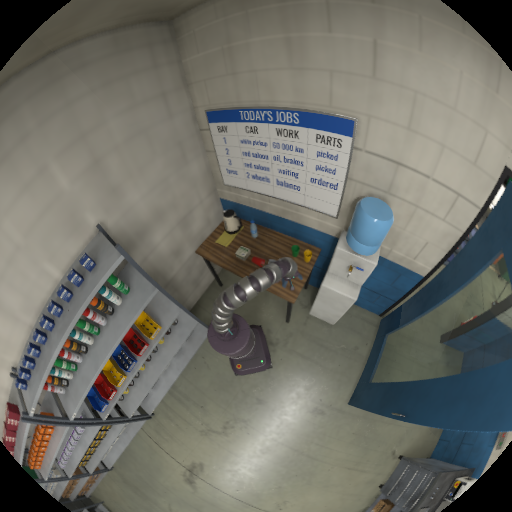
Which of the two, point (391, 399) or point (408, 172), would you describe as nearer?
point (408, 172)

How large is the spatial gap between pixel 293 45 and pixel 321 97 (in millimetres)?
355

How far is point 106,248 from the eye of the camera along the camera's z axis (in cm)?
86.5

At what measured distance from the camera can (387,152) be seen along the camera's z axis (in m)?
0.775

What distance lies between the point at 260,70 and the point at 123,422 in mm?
3134

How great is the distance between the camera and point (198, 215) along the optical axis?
1.853 metres

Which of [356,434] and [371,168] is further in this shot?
[356,434]

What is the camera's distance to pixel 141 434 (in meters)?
1.324

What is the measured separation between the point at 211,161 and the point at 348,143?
1244mm

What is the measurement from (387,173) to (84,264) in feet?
5.895

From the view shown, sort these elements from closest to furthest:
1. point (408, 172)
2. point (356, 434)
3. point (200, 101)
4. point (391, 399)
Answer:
point (408, 172), point (391, 399), point (200, 101), point (356, 434)

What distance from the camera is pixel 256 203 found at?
1771mm

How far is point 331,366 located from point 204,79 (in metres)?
2.917

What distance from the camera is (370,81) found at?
1.724ft

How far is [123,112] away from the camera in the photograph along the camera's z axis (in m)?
0.761

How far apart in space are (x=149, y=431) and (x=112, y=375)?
1.189m

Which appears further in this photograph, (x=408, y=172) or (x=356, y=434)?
(x=356, y=434)

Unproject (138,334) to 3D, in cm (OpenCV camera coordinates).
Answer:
(-97.0, 64.8, 127.0)

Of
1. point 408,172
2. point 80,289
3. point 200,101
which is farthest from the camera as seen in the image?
point 200,101

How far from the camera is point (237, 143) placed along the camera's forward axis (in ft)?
4.273

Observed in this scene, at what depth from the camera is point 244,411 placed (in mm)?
1567

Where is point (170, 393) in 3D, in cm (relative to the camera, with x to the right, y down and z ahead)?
(-102.9, 165.5, 170.6)

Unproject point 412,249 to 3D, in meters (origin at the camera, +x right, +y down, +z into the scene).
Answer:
(1.193, -0.050, 1.105)
